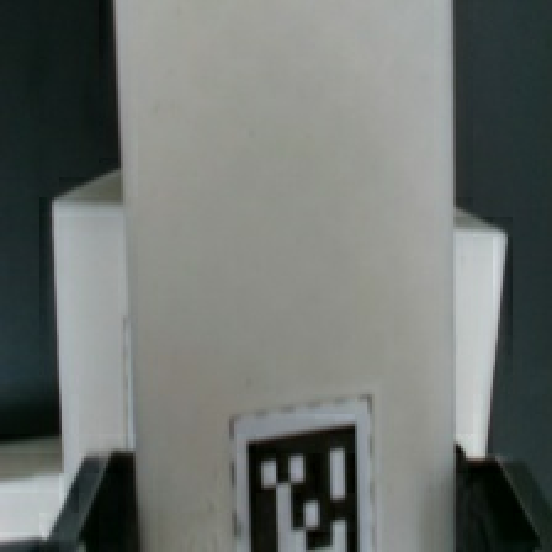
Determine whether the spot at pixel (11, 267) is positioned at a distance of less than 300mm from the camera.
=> yes
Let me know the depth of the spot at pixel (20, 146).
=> 227mm
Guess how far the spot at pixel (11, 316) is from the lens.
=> 238mm
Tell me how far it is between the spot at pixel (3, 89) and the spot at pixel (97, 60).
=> 55mm
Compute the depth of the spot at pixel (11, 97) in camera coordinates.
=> 224mm
